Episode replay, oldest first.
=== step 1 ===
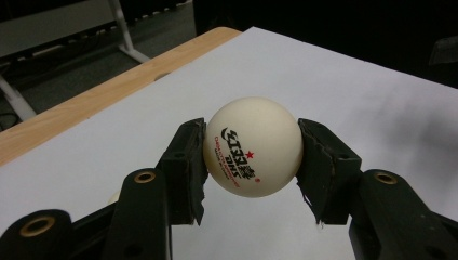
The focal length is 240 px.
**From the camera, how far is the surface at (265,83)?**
Around 385 mm

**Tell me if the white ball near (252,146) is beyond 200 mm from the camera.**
No

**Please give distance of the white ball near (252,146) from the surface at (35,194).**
Around 278 mm

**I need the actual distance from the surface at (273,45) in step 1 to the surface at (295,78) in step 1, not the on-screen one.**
Around 121 mm

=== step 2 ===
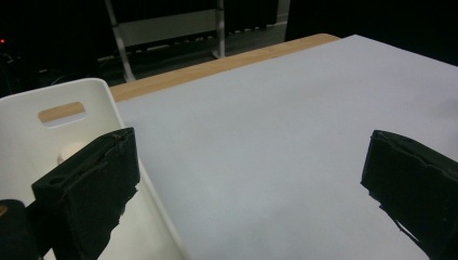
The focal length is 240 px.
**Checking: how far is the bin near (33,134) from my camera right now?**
Around 234 mm

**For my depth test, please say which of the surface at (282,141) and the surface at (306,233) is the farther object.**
The surface at (282,141)

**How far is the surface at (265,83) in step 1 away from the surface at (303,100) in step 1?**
Around 70 mm

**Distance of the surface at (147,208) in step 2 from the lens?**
Around 227 mm

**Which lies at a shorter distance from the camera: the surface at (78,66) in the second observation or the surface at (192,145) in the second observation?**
The surface at (192,145) in the second observation

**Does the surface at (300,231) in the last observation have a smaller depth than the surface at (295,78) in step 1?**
Yes

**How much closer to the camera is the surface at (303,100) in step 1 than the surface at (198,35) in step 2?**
1853 mm

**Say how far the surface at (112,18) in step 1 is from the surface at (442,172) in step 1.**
Around 1814 mm

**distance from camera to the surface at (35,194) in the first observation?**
Around 243 mm

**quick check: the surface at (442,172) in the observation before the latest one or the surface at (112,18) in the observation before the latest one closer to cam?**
The surface at (442,172) in the observation before the latest one

